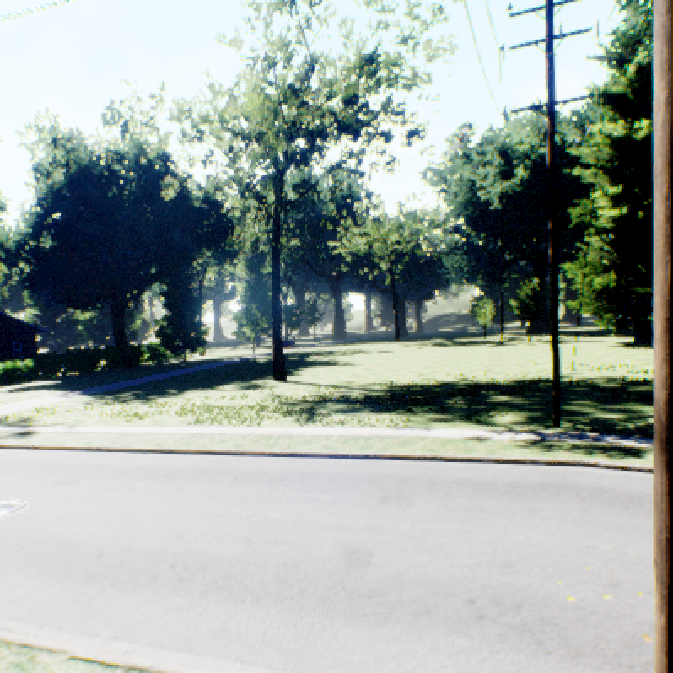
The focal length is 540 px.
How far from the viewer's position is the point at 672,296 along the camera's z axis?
1.91 m

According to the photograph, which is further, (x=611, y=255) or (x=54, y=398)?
(x=611, y=255)

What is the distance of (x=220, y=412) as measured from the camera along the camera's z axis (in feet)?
71.3

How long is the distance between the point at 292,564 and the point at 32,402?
2750 centimetres

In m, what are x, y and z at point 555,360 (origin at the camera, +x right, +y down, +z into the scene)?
(6.12, 0.76, 16.21)

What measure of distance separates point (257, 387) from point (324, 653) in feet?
83.0

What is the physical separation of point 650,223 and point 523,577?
42279 mm

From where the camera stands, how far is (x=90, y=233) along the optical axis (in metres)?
51.0

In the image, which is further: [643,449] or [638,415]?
[638,415]

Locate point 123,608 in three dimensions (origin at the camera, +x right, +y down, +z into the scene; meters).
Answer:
(-2.75, 3.52, 6.45)

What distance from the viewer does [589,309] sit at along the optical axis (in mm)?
46396

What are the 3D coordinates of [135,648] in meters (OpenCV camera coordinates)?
(-2.26, 3.52, 5.59)

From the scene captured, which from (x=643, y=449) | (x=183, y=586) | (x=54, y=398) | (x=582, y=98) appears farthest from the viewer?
(x=54, y=398)

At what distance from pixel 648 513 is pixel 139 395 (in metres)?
26.3

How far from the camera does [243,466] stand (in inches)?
522

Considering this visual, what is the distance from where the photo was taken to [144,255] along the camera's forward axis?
54.6 m

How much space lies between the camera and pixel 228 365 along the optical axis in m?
50.5

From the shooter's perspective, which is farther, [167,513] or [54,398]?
[54,398]

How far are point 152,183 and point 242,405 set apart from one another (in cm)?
3596

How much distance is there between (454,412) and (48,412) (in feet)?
62.4

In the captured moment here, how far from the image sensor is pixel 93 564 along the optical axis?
7732 millimetres

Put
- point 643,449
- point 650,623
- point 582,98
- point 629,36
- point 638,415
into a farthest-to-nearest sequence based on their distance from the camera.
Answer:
point 629,36
point 638,415
point 582,98
point 643,449
point 650,623

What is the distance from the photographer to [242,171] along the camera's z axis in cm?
2871
